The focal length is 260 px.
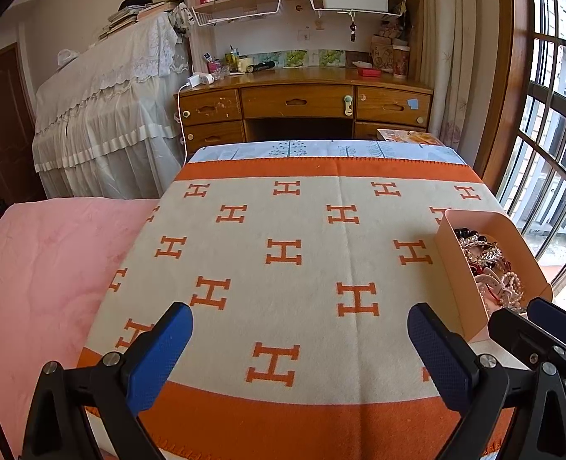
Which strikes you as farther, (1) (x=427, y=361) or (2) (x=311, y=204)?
(2) (x=311, y=204)

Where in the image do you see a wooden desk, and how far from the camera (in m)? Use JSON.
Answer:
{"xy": [299, 104], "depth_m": 0.996}

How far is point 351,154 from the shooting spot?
52.3 centimetres

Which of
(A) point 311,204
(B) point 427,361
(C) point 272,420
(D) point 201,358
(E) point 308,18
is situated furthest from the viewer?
(E) point 308,18

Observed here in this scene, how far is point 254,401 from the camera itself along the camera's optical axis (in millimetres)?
199

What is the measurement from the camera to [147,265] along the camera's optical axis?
0.339 meters

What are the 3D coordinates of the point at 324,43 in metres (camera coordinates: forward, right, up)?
(1.193, 0.222, 1.084)

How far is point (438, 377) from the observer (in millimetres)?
70

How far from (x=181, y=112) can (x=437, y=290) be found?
4.052 feet

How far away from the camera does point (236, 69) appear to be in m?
1.234

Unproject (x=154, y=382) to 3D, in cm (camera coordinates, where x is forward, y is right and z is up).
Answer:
(7.1, -4.7, -5.3)

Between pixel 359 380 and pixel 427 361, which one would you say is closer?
pixel 427 361

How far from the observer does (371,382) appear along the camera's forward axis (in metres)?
0.199

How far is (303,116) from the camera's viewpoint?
1031mm

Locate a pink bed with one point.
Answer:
(36,266)

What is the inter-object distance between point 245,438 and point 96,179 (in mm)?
1661

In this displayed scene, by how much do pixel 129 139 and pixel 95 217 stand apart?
2.031 ft

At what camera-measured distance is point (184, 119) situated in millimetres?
1103

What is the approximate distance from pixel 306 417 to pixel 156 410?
0.151 metres
